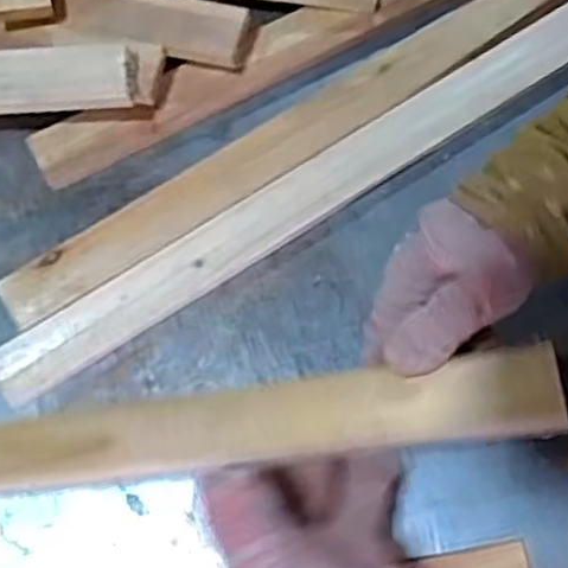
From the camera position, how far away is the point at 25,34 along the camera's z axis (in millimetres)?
592

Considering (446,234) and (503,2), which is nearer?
(446,234)

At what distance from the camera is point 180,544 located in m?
0.55

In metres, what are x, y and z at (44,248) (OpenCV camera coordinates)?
(-0.166, -0.025, 0.608)

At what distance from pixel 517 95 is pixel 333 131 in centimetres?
13.4

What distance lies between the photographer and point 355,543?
44.5 cm

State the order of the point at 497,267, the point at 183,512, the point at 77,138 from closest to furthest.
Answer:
the point at 497,267, the point at 183,512, the point at 77,138

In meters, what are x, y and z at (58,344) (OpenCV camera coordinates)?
(-0.147, 0.040, 0.572)

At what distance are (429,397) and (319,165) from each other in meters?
0.22

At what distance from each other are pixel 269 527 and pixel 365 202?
0.903 ft

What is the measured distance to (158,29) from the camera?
592mm

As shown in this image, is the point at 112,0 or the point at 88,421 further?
the point at 112,0

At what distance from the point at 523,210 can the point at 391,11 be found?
10.39 inches

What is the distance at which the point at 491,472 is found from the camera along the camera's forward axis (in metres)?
0.56

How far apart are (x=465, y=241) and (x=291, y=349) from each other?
18.7 cm

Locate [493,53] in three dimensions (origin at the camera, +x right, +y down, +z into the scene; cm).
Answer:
(15.1, -16.5, 61.3)

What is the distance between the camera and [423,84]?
2.000 ft

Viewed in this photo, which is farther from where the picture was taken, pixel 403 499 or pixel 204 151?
pixel 204 151

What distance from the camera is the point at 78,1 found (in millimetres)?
601

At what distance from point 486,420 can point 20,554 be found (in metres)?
0.31

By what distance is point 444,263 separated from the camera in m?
0.43

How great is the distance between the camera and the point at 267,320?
0.59 meters

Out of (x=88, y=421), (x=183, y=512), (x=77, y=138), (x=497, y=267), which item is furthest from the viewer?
(x=77, y=138)
